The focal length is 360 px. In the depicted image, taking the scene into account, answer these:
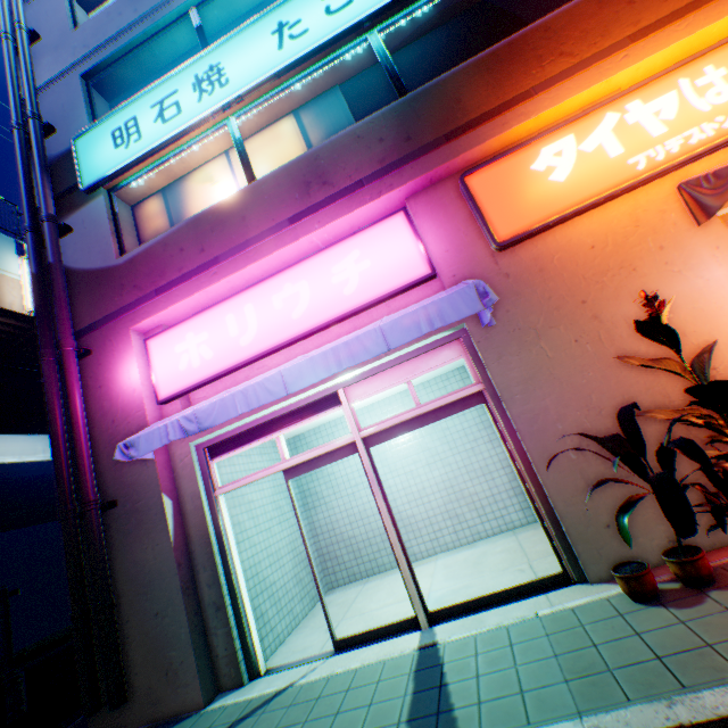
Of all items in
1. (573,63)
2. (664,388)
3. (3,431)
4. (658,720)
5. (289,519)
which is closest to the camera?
(658,720)

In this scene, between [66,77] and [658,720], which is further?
[66,77]

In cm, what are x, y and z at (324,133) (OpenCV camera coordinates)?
(-69, -407, 644)

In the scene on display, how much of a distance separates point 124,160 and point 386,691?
8757 mm

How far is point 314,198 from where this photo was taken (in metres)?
5.48

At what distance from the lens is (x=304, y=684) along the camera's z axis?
417 centimetres

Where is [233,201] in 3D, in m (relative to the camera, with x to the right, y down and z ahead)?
(-2.10, -2.62, 5.88)

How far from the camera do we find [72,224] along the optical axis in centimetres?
679

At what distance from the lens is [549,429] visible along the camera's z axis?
171 inches

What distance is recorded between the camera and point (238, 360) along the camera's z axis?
540 centimetres

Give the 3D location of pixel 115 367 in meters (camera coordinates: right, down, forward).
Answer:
(-4.01, 0.06, 5.88)

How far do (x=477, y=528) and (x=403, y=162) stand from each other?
660cm

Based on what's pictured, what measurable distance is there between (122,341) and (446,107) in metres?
6.13

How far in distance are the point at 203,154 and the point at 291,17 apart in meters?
2.72

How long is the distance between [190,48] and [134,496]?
9.03m

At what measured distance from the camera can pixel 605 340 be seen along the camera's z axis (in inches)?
172

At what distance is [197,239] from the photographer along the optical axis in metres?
5.93

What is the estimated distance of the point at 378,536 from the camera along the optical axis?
7566 mm

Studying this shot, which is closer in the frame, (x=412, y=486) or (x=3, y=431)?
(x=412, y=486)

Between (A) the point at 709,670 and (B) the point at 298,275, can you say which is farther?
(B) the point at 298,275

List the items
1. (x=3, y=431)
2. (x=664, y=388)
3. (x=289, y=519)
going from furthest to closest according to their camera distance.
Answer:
(x=3, y=431), (x=289, y=519), (x=664, y=388)

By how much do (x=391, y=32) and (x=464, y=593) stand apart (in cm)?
876

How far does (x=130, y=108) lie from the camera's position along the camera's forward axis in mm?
6824
